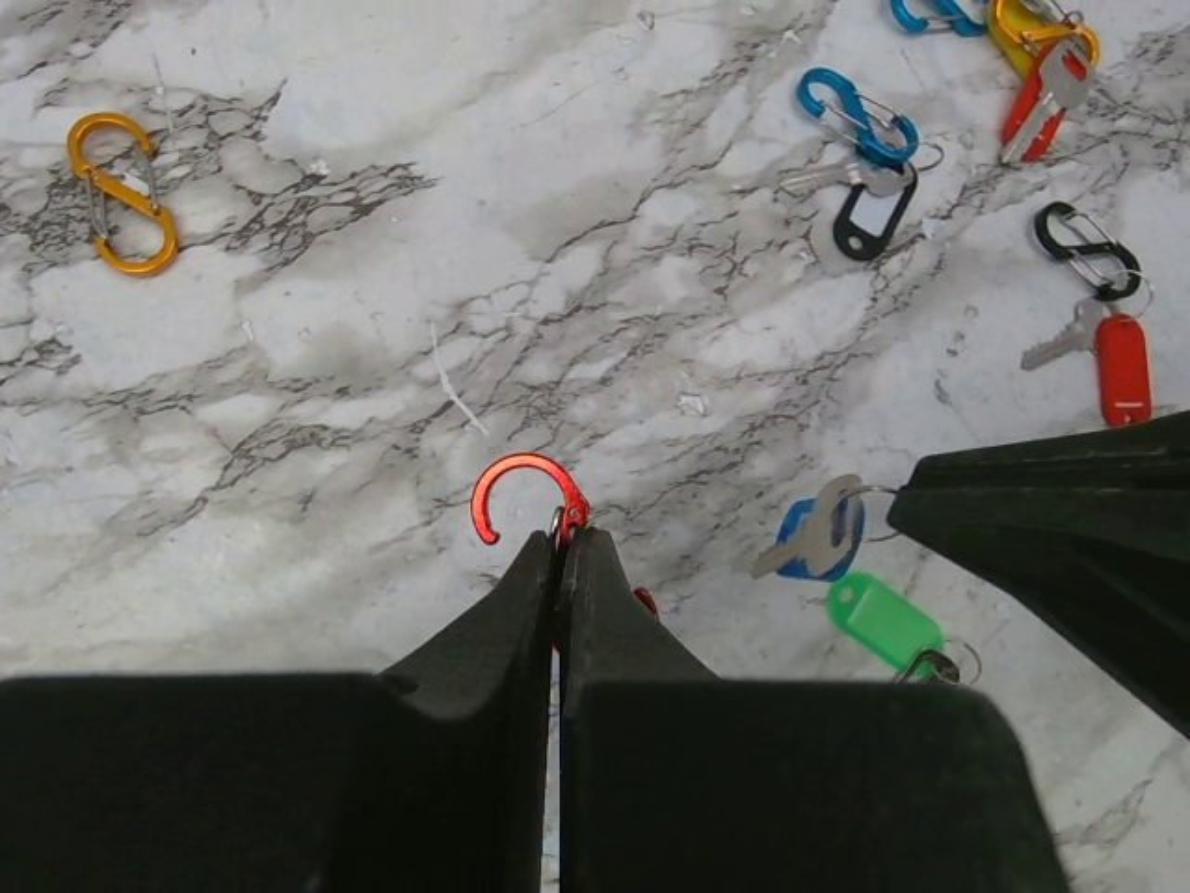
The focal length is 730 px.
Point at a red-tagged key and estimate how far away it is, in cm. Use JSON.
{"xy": [1125, 395], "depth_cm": 28.9}
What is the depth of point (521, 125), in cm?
25.4
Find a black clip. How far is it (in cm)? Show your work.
Position in the image: (1109, 289)
Opposite edges: (1042, 208), (1134, 293)
Apparent span = √((1134 - 1042)² + (293 - 208)²) = 125 px
Physical span ≈ 5.2 cm
Depth = focal length × physical span / apparent span = 730 × 5.2 / 125 = 30.4 cm
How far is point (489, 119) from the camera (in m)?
0.252
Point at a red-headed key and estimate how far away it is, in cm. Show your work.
Position in the image: (1060, 82)
Opposite edges: (1021, 159), (1080, 41)
Apparent span = √((1080 - 1021)² + (159 - 41)²) = 132 px
Physical span ≈ 5.3 cm
Depth = focal length × physical span / apparent span = 730 × 5.3 / 132 = 29.3 cm
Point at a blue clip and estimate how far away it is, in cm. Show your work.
Position in the image: (852, 112)
Opposite edges: (800, 80), (911, 155)
Apparent span = √((911 - 800)² + (155 - 80)²) = 134 px
Physical span ≈ 5.1 cm
Depth = focal length × physical span / apparent span = 730 × 5.1 / 134 = 27.8 cm
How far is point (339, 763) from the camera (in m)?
0.031
